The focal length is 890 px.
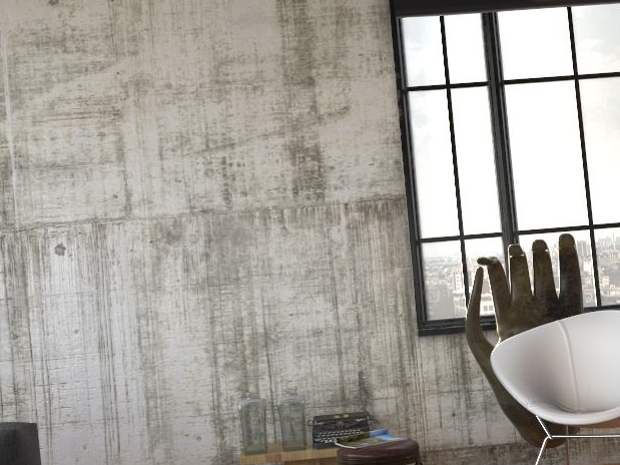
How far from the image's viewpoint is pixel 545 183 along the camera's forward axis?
5.97m

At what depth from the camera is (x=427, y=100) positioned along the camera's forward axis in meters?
6.03

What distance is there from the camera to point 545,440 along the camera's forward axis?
423cm

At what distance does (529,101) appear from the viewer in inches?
237

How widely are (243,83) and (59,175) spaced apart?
4.41ft

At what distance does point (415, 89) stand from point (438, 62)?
0.82 feet

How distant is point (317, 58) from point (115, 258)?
187 cm

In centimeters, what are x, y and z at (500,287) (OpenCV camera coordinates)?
(117, 34, 541)

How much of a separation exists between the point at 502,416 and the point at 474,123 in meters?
1.97

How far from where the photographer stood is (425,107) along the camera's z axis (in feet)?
19.8

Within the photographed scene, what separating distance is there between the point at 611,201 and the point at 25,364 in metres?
4.02

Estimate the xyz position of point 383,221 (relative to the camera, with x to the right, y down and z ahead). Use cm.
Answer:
(48, -7, 585)

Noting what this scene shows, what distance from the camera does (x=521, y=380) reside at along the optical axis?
173 inches

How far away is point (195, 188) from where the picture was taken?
589 cm

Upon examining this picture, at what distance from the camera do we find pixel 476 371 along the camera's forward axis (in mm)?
5761

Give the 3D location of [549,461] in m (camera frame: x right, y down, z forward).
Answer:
(1.57, 1.50, 5.70)

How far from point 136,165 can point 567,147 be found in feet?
9.50

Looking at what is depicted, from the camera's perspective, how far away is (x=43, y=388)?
5789mm
